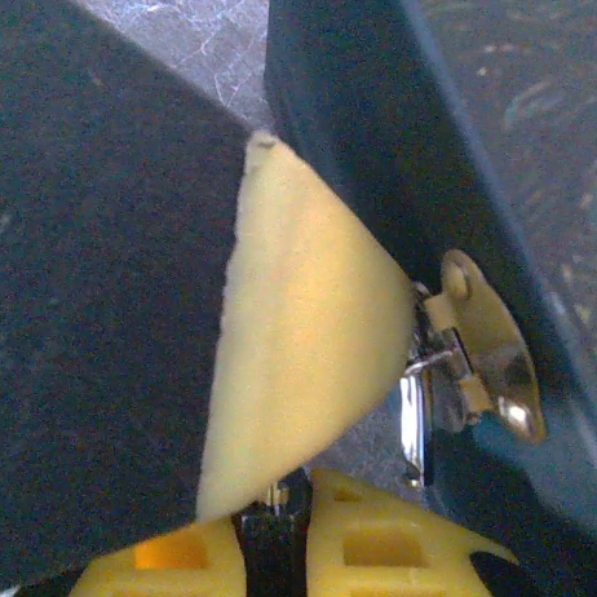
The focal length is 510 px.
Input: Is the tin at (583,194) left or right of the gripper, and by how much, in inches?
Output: 1.1 inches right to line up with the tin at (583,194).
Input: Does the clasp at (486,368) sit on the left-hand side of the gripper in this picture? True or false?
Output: false
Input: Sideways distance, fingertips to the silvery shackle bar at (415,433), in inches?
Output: Roughly 0.9 inches right for the silvery shackle bar at (415,433).
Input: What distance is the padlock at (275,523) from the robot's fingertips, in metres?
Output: About 0.021 metres straight-line.
